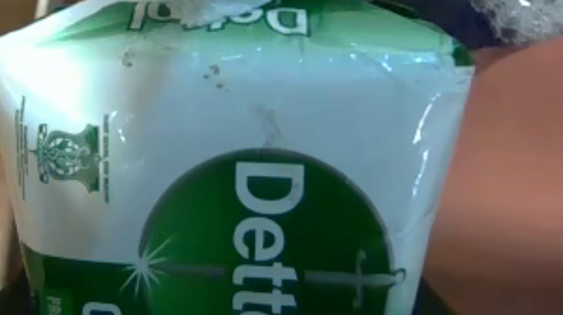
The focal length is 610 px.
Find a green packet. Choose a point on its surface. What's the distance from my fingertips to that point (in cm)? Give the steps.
Where the fingertips would meet: at (224, 307), depth: about 9.5 cm
Green packet: at (228, 120), depth: about 6.4 cm
Ahead = object depth - fingertip depth = 6.4 - 9.5 = -3.1 cm
Right of the fingertips: about 0.0 cm
Down from the fingertips: about -3.1 cm
Straight-line distance = sqrt(ahead^2 + right^2 + down^2) = sqrt((-3.1)^2 + 0.0^2 + (-3.1)^2) = 4.4 cm
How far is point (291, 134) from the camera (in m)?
0.064
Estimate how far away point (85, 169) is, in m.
0.067
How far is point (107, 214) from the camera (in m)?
0.067
